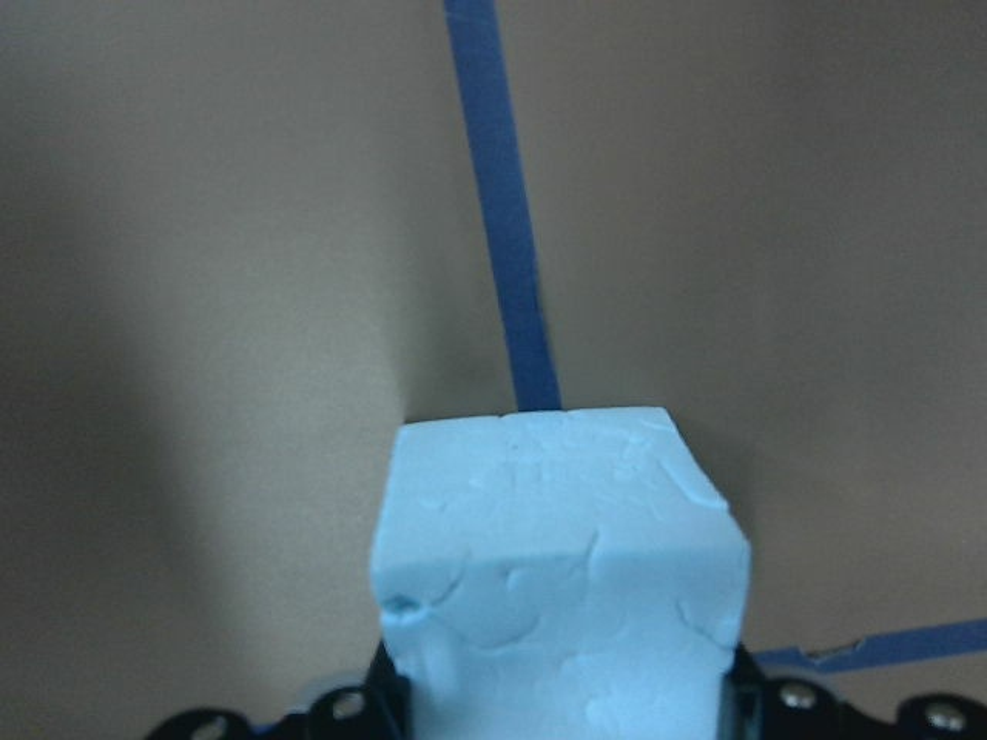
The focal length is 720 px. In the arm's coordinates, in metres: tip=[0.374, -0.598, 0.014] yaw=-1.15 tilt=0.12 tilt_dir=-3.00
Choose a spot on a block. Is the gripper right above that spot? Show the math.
Block: at (560, 561)
Where the gripper would land: (546, 581)
Error right in the picture ≈ 0.001 m
Error up in the picture ≈ 0.040 m
Picture right, in the arm's axes = (cos(yaw), sin(yaw)) = (cos(-1.15), sin(-1.15)) = (0.408, -0.913)
Picture up, in the arm's axes = (-sin(yaw), cos(yaw)) = (0.913, 0.408)
Move = error right * picture right + error up * picture up = 0.001 * (0.408, -0.913) + 0.040 * (0.913, 0.408) = (0.037, 0.015) m
Target = tip + move = (0.374, -0.598) + (0.037, 0.015) = (0.411, -0.583) m
Distance to move = sqrt(0.037^2 + 0.015^2) = 0.040 m
Lined up (within 0.02 m)? 0.040 >= 0.02, so no
